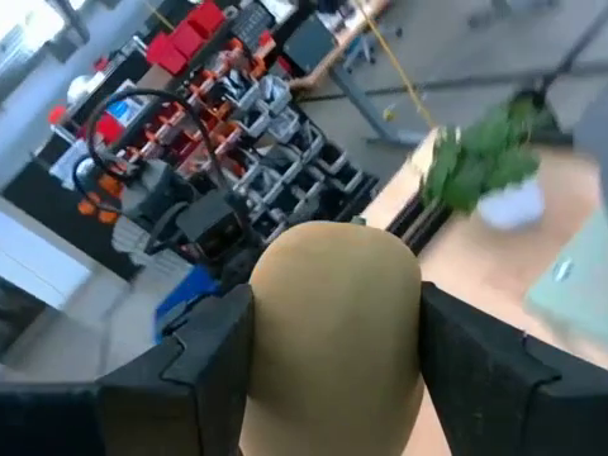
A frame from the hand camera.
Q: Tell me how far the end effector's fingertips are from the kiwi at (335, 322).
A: 0.8 in.
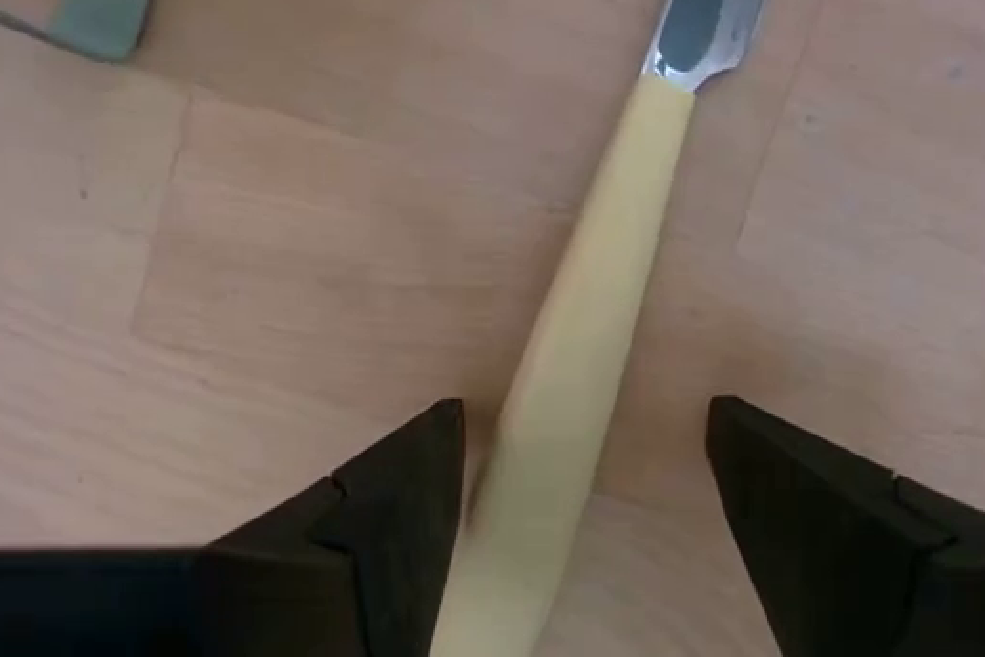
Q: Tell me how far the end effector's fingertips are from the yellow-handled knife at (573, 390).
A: 0.4 in.
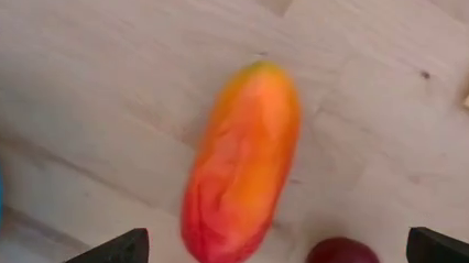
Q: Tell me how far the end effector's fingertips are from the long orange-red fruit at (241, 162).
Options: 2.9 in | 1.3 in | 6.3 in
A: 2.9 in
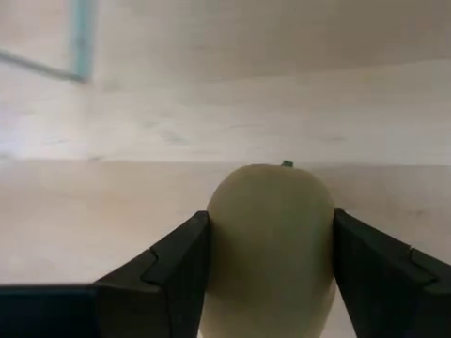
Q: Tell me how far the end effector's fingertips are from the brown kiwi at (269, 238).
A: 0.7 in.
